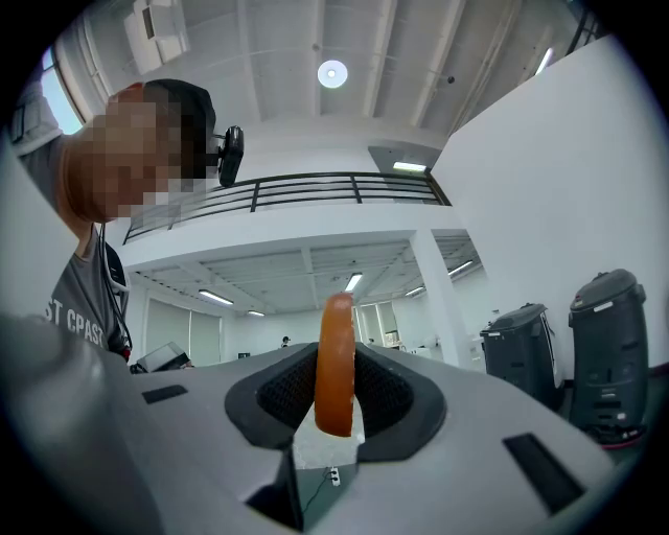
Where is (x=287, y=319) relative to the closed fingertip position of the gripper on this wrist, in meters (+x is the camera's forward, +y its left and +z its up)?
(6.087, 1.935, -2.071)

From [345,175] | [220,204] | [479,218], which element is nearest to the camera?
[479,218]

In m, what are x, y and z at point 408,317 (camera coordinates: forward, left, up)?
(6.590, -3.273, -2.231)

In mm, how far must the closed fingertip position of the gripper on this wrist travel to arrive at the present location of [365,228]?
1748

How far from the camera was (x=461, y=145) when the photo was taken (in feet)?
5.294

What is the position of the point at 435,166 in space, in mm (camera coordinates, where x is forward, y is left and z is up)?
(2267, -1781, 1800)

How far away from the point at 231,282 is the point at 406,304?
6.798 metres

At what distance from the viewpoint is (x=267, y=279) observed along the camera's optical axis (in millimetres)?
2970

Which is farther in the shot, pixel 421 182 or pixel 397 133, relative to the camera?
pixel 397 133

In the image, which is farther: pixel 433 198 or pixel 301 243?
pixel 433 198

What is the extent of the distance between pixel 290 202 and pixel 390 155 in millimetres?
4374

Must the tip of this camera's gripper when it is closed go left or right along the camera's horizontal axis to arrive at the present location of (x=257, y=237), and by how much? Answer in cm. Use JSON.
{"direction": "left", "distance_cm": 83.0}

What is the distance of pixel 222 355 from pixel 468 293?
864.8 cm

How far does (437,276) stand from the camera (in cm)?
159.9

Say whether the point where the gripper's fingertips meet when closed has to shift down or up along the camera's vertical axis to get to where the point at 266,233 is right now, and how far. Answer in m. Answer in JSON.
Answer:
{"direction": "up", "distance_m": 0.423}

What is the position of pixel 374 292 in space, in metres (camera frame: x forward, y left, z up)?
(5.437, -1.384, -0.862)

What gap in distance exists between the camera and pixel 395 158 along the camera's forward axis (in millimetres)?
4461

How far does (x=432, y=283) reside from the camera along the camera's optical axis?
166.1 centimetres

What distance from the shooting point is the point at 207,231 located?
1573mm

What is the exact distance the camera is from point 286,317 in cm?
621.9

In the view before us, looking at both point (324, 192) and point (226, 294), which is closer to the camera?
point (324, 192)

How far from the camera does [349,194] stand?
221.1 cm

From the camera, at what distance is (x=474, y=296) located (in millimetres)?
3959

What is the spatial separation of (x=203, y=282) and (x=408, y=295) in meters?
7.280

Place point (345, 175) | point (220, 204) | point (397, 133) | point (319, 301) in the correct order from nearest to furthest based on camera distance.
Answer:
point (220, 204), point (345, 175), point (397, 133), point (319, 301)

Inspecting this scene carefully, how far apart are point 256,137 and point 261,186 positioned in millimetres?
1835

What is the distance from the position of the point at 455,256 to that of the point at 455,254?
0.169 feet
